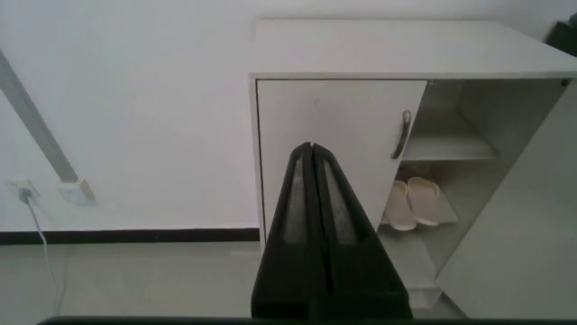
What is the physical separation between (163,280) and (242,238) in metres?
0.258

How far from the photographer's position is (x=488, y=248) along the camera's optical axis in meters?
0.583

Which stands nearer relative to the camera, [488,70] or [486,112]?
[488,70]

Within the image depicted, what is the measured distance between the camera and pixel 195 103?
2.121ft

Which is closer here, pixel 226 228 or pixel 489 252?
pixel 489 252

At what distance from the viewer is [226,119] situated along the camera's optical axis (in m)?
0.674

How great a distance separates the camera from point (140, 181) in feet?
2.580

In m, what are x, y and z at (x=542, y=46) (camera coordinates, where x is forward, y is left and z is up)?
(0.449, -0.389, 0.182)

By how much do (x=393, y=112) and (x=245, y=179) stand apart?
0.483m

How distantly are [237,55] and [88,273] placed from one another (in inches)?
31.06

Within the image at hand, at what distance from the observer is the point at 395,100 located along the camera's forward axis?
38.8 cm

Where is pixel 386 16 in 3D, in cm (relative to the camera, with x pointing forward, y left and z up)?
(55.1, -18.5, 27.9)

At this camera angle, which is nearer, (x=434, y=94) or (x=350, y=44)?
(x=350, y=44)

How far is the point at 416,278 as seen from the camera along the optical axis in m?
0.767

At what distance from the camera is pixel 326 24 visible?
20.51 inches

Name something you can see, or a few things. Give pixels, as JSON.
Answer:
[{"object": "closed door", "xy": [338, 154]}]

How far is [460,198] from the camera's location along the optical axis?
0.665 metres

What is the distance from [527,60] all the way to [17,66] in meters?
0.884
